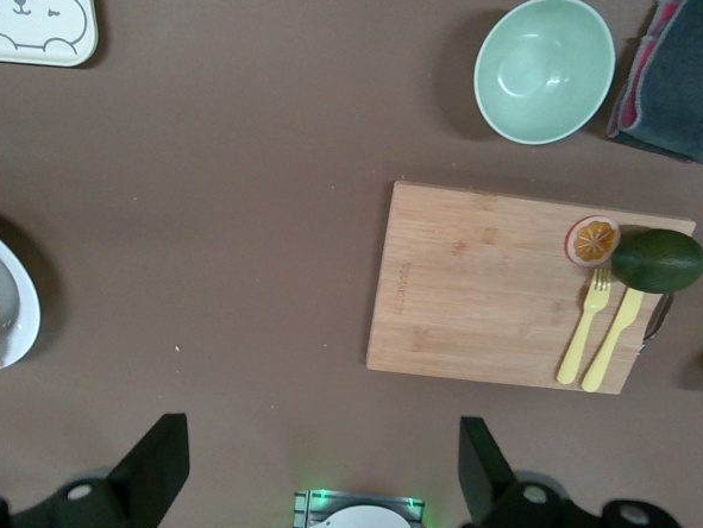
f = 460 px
The picture puts pixel (x=277, y=180) at a depth of 19.5 in.
The picture puts pixel (x=356, y=356) at a depth of 23.0 in.
The picture puts pixel (x=125, y=154) at a depth of 19.2 in.
The picture puts pixel (x=521, y=6) at a depth of 14.7 in.
The picture puts pixel (x=129, y=294) at a depth of 22.0 in.
The picture puts pixel (x=297, y=7) at a depth of 16.8 in.
Along the camera's viewing axis, pixel (x=518, y=52) is 16.5 in out.
A string stretched from pixel (x=277, y=180) to pixel (x=356, y=356) would measure 9.5 in.
